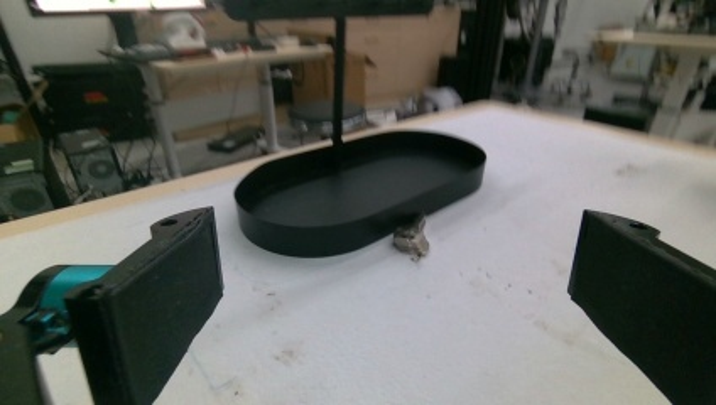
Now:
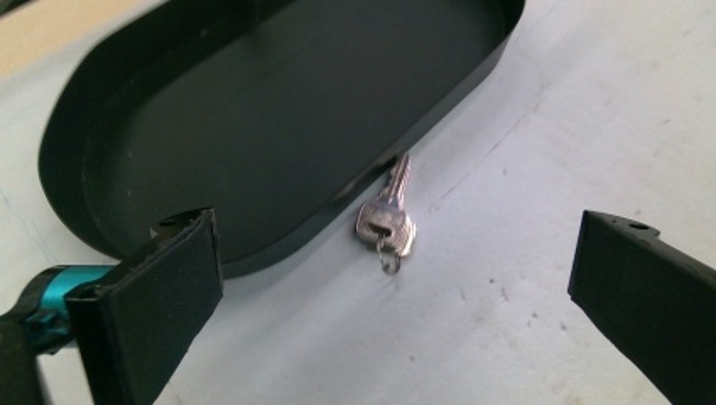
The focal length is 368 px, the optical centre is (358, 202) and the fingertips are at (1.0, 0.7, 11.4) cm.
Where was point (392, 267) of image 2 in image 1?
[415, 259]
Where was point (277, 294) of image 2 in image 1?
[345, 265]
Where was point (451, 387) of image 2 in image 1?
[455, 311]
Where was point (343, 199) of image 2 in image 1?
[382, 225]
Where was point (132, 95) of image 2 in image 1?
[270, 190]
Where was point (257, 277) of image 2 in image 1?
[330, 258]
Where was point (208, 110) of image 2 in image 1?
[310, 198]
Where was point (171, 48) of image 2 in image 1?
[293, 175]
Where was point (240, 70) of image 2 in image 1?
[329, 186]
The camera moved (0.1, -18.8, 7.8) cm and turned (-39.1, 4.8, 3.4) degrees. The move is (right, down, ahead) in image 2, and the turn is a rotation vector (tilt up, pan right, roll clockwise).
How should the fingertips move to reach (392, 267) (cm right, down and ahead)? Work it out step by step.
Same point in image 1: (415, 259)
Lens distortion: small
Corrected for the turn = (415, 259) rotated by (39.1, -4.8, -3.4) degrees = (384, -15)
Shift in y = -15 - 267 = -282 px
Pixels from centre = -15 - 202 = -217 px
Depth = (focal length × move down - pixels from centre × move ahead) / shift = (368 × (-18.8) - (-217) × 7.8) / (-282) = (-6918.4 - (-1692.6)) / (-282) = -5225.8 / (-282) = 18.5 cm
Right of the camera = (x - centre x) × depth / focal length = (392 - 358) × 18.5 / 368 = 1.7 cm
Down from the camera = (y - centre y) × depth / focal length = (267 - 202) × 18.5 / 368 = 3.3 cm
From the fingertips = (right, down, depth) - fingertips = (1.7, 3.3, 18.5) - (1.0, 0.7, 11.4) = (0.7, 2.6, 7.1) cm
Between the fingers? no
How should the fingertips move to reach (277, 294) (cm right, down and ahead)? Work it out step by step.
Same point in image 1: (345, 265)
Lens distortion: small
Corrected for the turn = (345, 265) rotated by (39.1, -4.8, -3.4) degrees = (305, -4)
Shift in y = -4 - 294 = -298 px
Pixels from centre = -4 - 202 = -206 px
Depth = (focal length × move down - pixels from centre × move ahead) / shift = (368 × (-18.8) - (-206) × 7.8) / (-298) = (-6918.4 - (-1606.8)) / (-298) = -5311.6 / (-298) = 17.8 cm
Right of the camera = (x - centre x) × depth / focal length = (277 - 358) × 17.8 / 368 = -3.9 cm
Down from the camera = (y - centre y) × depth / focal length = (294 - 202) × 17.8 / 368 = 4.5 cm
From the fingertips = (right, down, depth) - fingertips = (-3.9, 4.5, 17.8) - (1.0, 0.7, 11.4) = (-4.9, 3.8, 6.4) cm
Between the fingers? no
